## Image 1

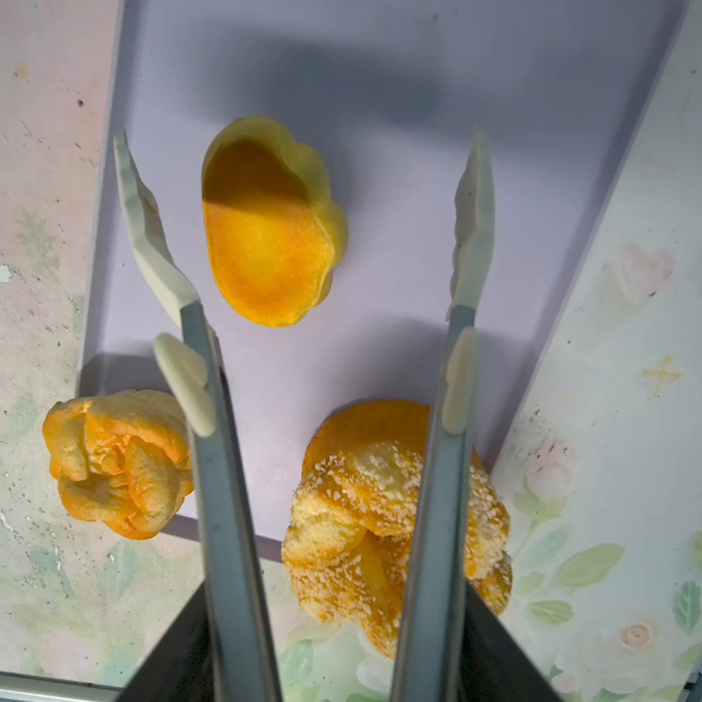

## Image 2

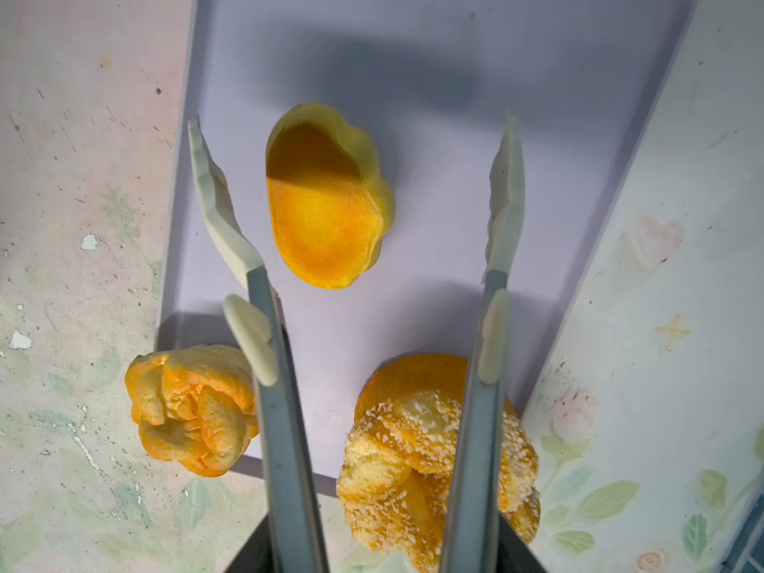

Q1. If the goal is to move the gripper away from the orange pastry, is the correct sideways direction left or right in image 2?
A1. right

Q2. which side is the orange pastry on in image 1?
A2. left

